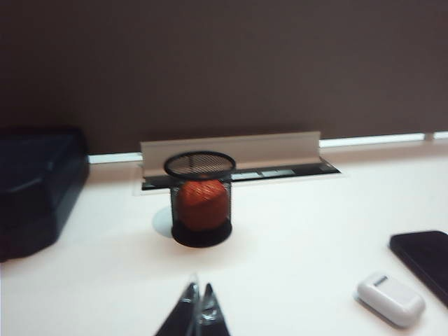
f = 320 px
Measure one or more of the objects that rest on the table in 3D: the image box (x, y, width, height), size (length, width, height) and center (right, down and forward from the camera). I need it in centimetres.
1. white earbud case: [358, 272, 67, 56]; [5.2, 3.3, 2.3]; [15.8, 12.8, 30.2] cm

